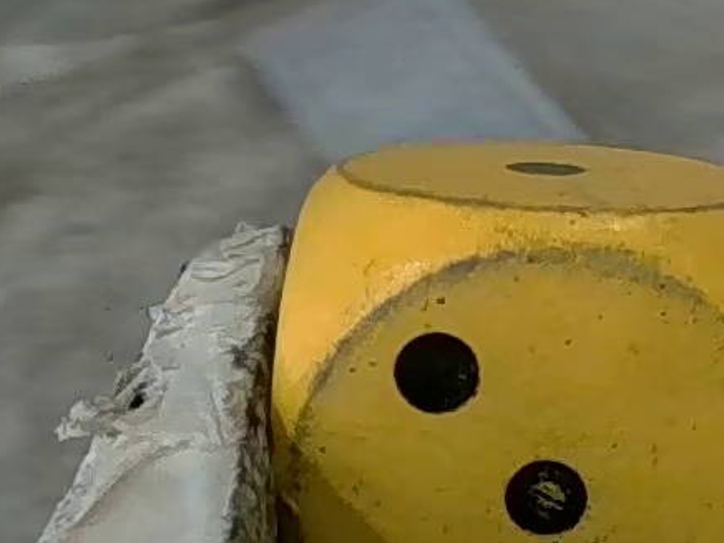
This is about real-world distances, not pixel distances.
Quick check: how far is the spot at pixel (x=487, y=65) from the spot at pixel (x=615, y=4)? 13.5 cm
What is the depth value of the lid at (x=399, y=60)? 94.2 cm
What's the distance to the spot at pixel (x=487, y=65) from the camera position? 92.7 cm
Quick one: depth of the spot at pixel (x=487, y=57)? 93.1 cm
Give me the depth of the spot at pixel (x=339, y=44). 96.1 cm
